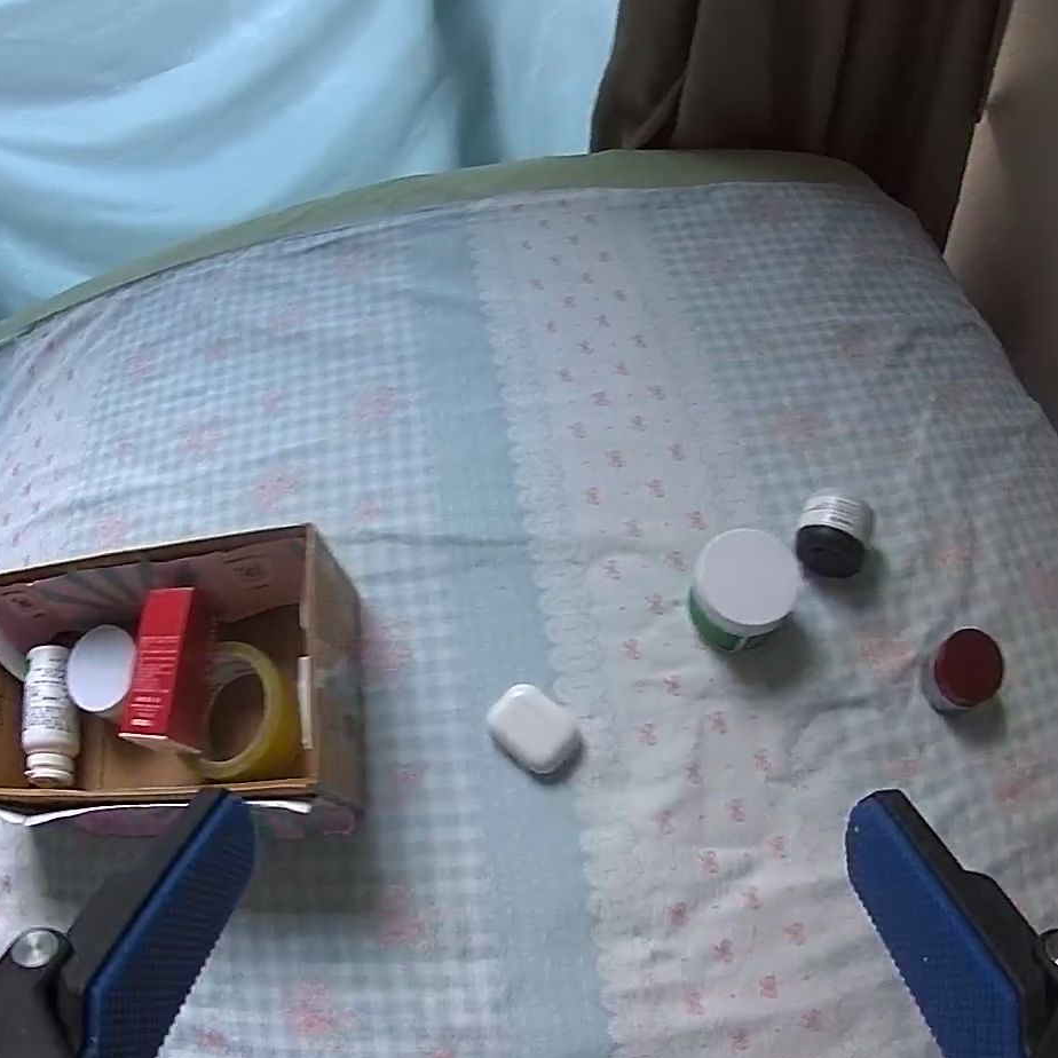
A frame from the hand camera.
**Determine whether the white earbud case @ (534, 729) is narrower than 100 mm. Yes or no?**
yes

